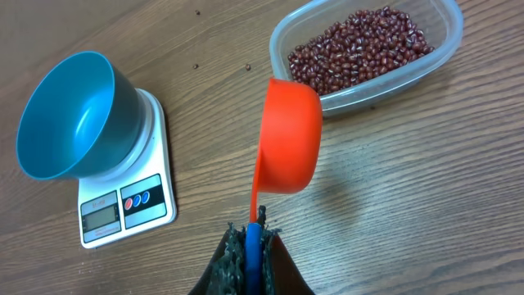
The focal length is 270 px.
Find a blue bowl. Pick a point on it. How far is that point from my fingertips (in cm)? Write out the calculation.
Where the fingertips would meet: pixel (259, 243), depth ≈ 9.5 cm
Blue bowl: pixel (79, 129), depth ≈ 39.4 cm
Ahead = object depth - fingertip depth = 39.4 - 9.5 = 29.9 cm
Right of the fingertips ≈ -27.0 cm
Down from the fingertips ≈ -5.9 cm
Distance = sqrt(ahead^2 + right^2 + down^2) = sqrt(29.9^2 + (-27.0)^2 + (-5.9)^2) = 40.7 cm
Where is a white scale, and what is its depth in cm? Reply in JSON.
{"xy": [126, 197], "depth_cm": 35.2}
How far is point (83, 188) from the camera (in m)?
0.384
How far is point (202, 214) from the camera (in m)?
0.326
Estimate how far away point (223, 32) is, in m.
0.410
